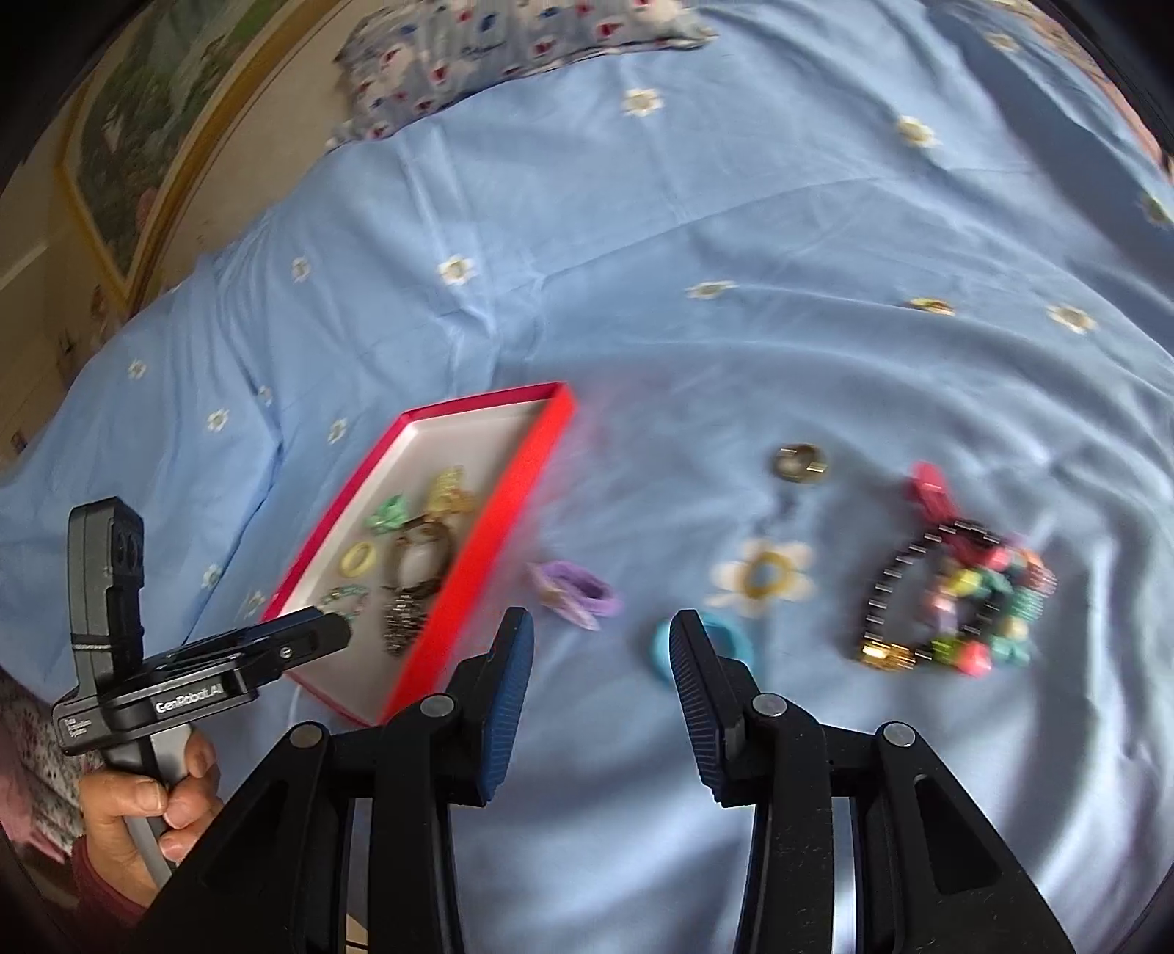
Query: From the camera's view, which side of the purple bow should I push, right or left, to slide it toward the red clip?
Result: left
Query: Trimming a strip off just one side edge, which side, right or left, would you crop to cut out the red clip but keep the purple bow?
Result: right
